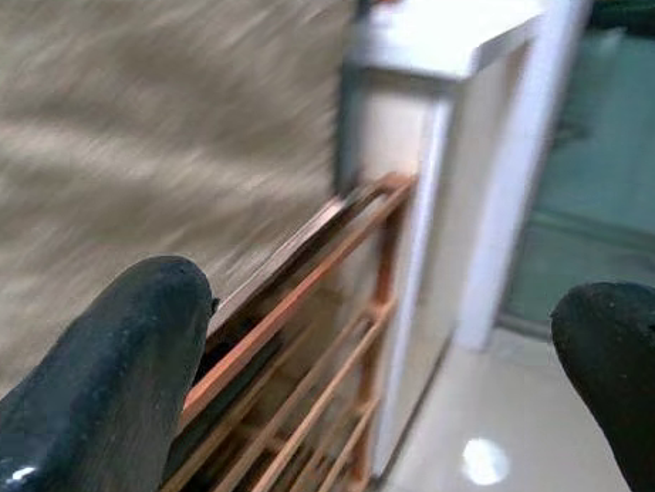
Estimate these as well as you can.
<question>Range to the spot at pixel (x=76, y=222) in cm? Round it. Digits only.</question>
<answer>26</answer>
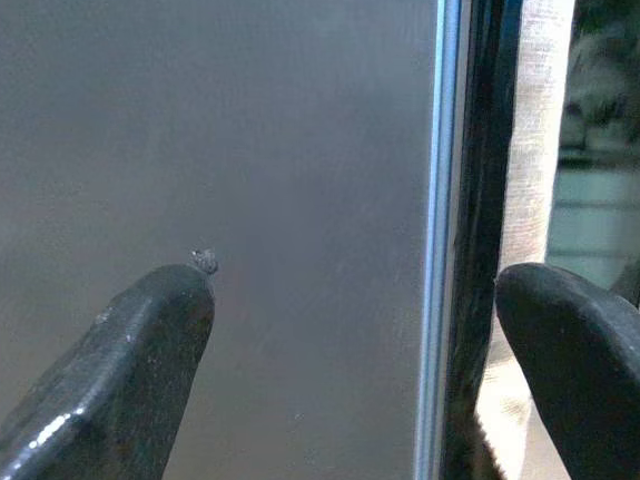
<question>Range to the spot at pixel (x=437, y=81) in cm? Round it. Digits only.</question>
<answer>15</answer>
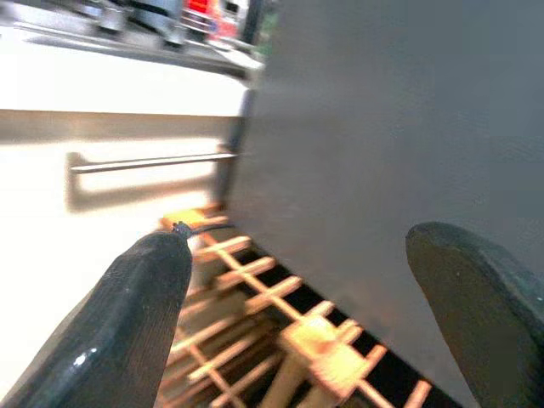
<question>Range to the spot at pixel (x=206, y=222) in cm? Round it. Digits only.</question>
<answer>42</answer>
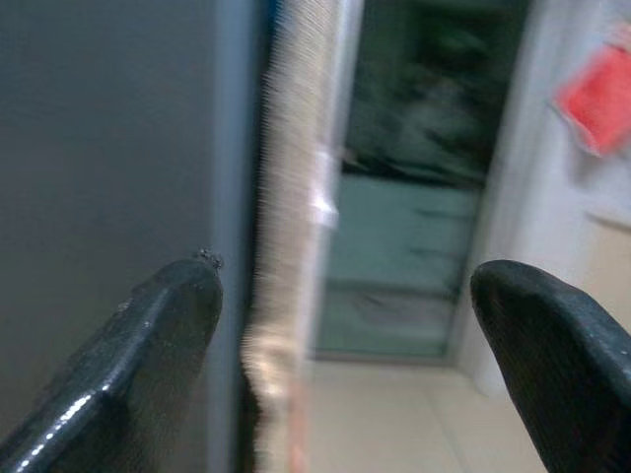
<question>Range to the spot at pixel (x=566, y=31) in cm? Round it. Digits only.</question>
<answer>98</answer>
